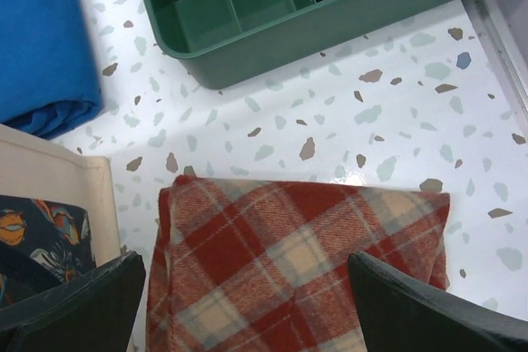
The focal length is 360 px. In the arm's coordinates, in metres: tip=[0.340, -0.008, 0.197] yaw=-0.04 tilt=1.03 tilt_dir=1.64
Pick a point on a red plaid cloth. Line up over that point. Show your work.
Red plaid cloth: pixel (255, 345)
Going straight down, the gripper lands at: (279, 263)
Error right in the picture ~ -0.022 m
Error up in the picture ~ -0.068 m
Picture right, in the arm's axes = (cos(yaw), sin(yaw)) = (cos(-0.04), sin(-0.04)) = (0.999, -0.040)
Picture up, in the arm's axes = (-sin(yaw), cos(yaw)) = (0.040, 0.999)
Move = error right * picture right + error up * picture up = -0.022 * (0.999, -0.040) + (-0.068) * (0.040, 0.999) = (-0.025, -0.067) m
New position = tip + move = (0.340, -0.008) + (-0.025, -0.067) = (0.315, -0.075) m
Distance to move = sqrt((-0.025)**2 + (-0.067)**2) = 0.072 m
Lined up already (within 0.02 m)? 0.072 >= 0.02, so no
